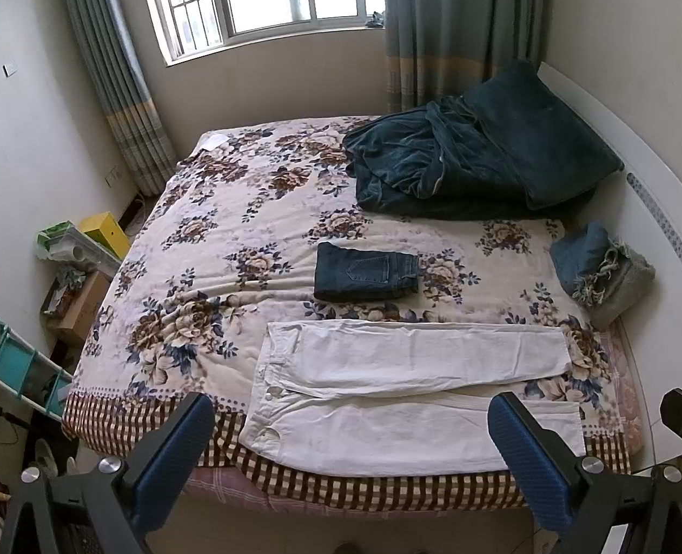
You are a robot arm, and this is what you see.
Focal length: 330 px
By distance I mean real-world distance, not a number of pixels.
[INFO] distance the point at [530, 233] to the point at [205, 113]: 117 cm.
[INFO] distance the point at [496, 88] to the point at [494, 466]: 82 cm.
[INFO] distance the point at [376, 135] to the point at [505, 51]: 56 cm.
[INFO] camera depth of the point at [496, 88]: 68 cm.
